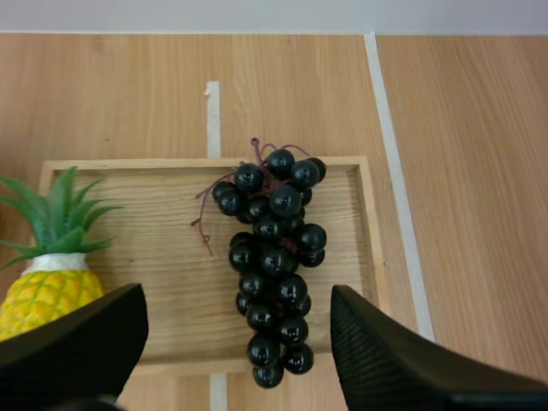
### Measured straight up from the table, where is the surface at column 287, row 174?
5.2 centimetres

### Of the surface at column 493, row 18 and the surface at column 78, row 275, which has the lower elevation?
the surface at column 493, row 18

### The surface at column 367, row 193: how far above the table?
2.4 centimetres

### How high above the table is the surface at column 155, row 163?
2.4 centimetres

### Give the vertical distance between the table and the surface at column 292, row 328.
5.4 centimetres

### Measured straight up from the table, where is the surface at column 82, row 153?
0.0 centimetres

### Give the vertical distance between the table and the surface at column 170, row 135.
0.0 centimetres

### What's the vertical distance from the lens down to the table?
27.3 centimetres

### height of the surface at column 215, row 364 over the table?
2.4 centimetres

